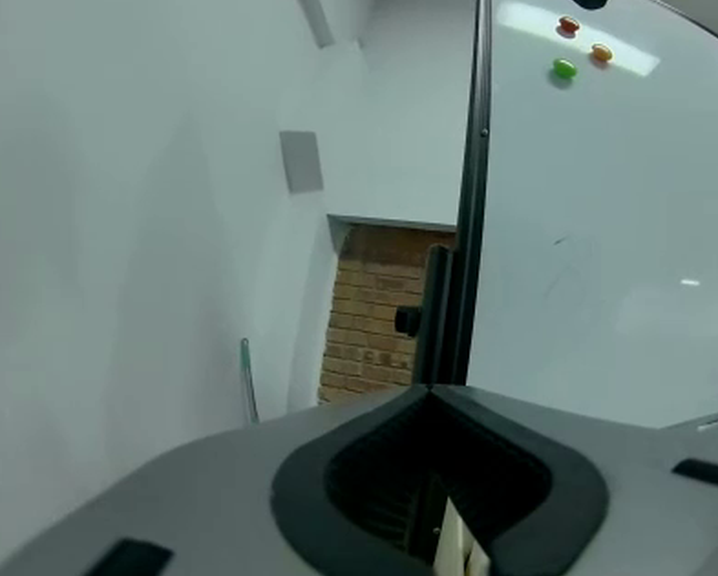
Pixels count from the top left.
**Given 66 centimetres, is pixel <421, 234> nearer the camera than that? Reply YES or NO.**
NO.

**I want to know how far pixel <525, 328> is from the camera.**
17.8 centimetres.

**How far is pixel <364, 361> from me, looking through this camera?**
107.7 centimetres.

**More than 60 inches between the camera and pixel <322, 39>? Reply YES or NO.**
NO.

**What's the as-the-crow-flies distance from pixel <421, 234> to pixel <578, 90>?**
87.3 centimetres.

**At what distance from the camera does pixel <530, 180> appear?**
18.5 centimetres.

